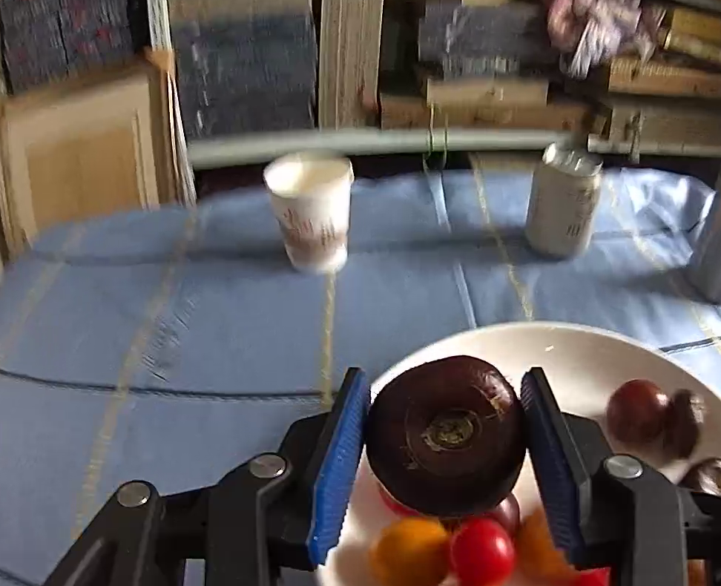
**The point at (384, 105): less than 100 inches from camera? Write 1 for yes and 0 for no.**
1

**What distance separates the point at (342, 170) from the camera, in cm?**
Approximately 37.3 centimetres

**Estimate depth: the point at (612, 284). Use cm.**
Approximately 35.7 centimetres

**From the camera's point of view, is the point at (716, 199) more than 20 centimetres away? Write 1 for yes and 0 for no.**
1

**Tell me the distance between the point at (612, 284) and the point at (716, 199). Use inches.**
Approximately 4.9 inches

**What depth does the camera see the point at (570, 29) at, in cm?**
Approximately 94.3 centimetres

